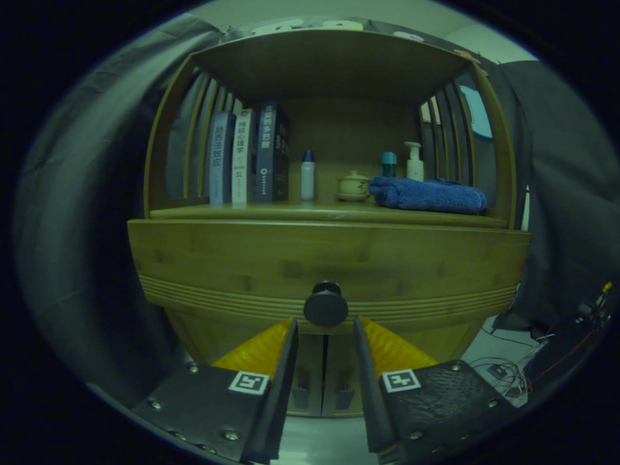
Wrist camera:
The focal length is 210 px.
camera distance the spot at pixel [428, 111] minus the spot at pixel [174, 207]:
14.6cm.
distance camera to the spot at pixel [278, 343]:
10.7cm.
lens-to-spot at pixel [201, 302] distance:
20.3cm.
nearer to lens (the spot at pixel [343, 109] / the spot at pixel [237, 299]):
The spot at pixel [237, 299].
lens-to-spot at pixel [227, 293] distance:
20.1cm.
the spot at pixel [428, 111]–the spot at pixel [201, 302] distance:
74.2cm.
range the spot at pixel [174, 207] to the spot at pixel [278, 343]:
32.4cm.
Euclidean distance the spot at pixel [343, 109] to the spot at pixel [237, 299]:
61.0cm.
